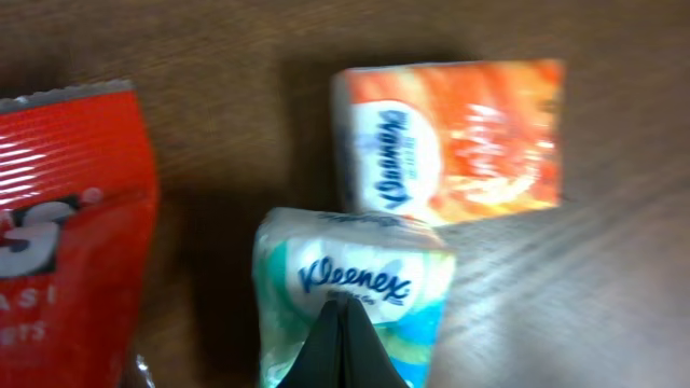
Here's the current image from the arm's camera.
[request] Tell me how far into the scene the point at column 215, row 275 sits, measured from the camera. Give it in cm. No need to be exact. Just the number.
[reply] 12
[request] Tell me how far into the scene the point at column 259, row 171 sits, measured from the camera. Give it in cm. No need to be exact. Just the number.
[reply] 13
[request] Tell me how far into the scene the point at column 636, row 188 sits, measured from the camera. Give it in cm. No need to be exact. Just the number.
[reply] 17
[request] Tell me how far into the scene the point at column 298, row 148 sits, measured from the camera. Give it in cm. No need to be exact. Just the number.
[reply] 13
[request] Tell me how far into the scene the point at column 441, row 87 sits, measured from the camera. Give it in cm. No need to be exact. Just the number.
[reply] 11
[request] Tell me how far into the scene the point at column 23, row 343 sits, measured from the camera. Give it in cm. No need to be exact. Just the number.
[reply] 7
